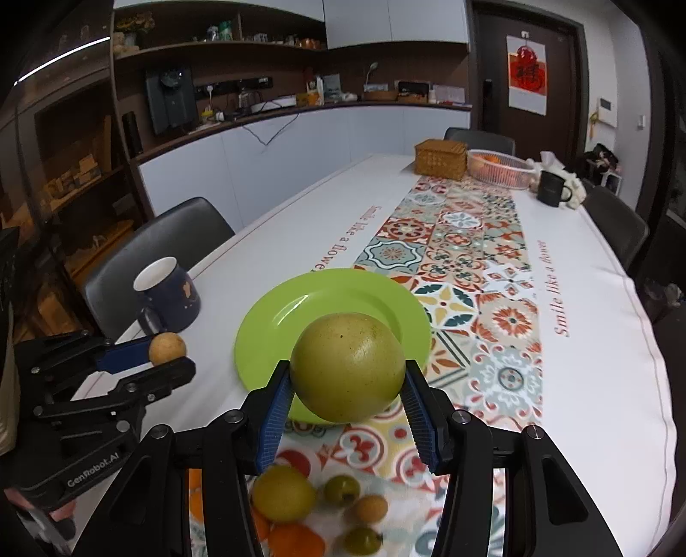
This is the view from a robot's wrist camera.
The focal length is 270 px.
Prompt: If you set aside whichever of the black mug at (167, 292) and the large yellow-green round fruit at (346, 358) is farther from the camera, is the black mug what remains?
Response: no

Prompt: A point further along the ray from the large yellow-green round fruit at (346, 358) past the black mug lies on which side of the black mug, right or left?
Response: left

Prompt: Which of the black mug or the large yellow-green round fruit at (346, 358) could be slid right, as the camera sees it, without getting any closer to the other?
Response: the large yellow-green round fruit

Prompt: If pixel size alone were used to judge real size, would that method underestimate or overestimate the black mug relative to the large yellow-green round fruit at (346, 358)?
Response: underestimate

